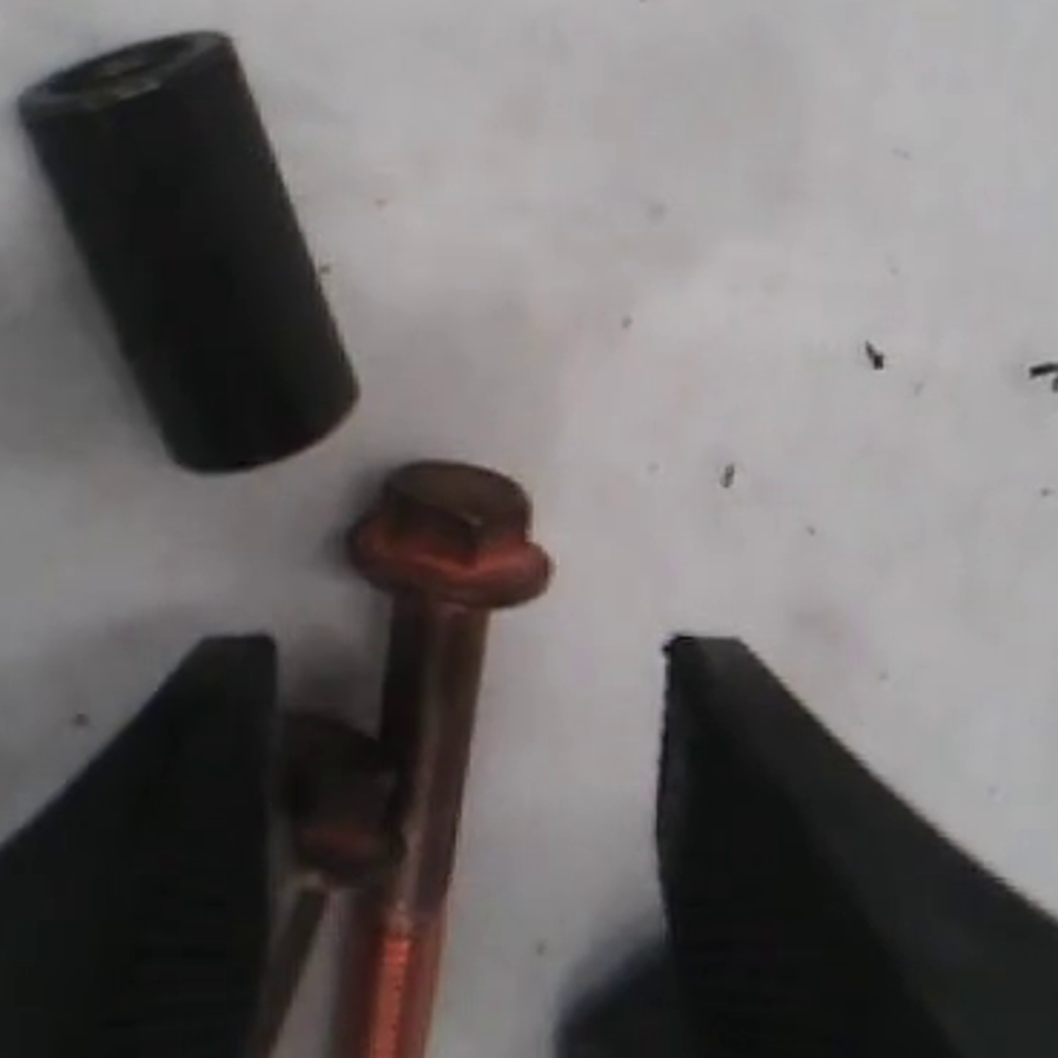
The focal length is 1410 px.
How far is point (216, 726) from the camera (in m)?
0.097
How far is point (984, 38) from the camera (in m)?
0.193
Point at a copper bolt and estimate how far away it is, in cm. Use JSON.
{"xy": [445, 537], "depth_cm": 13.8}
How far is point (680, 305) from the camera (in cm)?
16.8
